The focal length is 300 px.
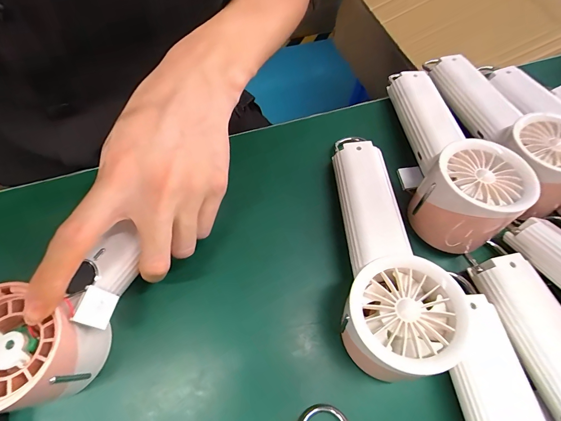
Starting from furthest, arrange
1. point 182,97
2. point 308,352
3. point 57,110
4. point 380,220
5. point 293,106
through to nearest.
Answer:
1. point 293,106
2. point 308,352
3. point 57,110
4. point 380,220
5. point 182,97

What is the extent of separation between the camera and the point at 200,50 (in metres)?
0.203

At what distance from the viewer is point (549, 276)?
21.1 centimetres

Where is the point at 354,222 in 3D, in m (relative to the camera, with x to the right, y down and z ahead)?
(0.052, 0.009, 0.215)

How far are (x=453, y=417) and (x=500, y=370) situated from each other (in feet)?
0.135

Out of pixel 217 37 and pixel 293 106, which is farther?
pixel 293 106

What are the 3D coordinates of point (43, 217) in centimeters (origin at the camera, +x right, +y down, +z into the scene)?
(-19.7, 0.5, 25.3)

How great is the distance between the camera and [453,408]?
0.189 metres

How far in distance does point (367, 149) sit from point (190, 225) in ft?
0.497

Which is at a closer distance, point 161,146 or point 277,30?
point 161,146

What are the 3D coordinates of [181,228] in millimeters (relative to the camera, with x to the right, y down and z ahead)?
(-63, 11, 194)

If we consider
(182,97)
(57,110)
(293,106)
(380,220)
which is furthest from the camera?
(293,106)

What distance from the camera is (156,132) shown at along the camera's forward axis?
7.06 inches

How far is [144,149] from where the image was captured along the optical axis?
17.6 cm

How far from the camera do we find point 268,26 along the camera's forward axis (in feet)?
0.847

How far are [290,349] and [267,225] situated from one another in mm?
136

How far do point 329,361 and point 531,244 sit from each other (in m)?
0.180

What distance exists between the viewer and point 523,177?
20.5cm

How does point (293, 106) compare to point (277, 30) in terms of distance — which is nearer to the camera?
point (277, 30)

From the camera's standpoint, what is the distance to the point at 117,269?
0.628ft

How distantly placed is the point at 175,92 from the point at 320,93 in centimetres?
126.6

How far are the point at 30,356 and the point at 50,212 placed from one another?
0.134 metres

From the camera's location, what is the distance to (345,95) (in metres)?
1.205
